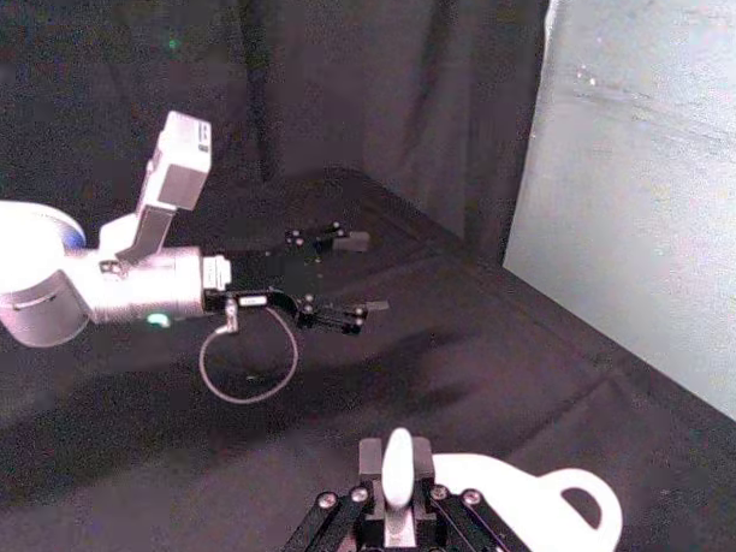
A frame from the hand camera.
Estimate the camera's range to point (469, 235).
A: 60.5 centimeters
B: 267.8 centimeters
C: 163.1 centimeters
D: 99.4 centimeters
D
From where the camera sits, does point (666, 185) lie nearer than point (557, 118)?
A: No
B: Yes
B
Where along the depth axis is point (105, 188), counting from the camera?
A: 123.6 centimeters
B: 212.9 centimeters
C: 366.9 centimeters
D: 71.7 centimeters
D
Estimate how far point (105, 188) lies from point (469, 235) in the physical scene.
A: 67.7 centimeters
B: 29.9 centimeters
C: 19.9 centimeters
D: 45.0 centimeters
A
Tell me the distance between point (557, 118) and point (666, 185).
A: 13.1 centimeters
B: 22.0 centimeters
B
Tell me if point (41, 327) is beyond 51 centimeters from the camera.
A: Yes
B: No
B
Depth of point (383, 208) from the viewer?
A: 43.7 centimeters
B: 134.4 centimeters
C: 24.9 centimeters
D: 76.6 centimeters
D
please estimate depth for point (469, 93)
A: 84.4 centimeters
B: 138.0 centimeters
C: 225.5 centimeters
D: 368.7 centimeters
A
